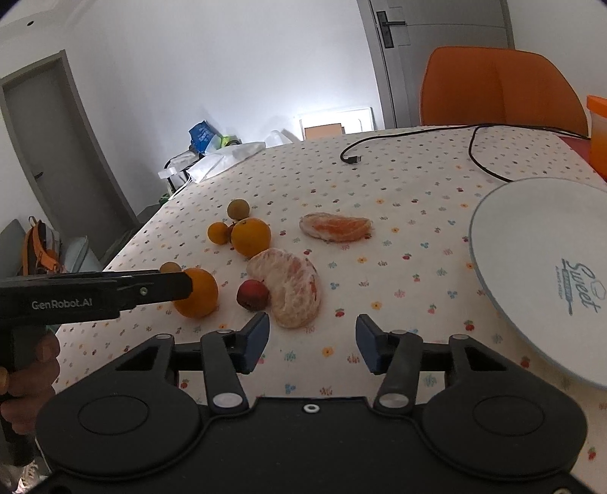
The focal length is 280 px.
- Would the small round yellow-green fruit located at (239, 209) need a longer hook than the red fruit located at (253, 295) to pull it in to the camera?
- Yes
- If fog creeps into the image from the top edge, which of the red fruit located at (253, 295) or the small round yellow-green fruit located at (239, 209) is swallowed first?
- The small round yellow-green fruit
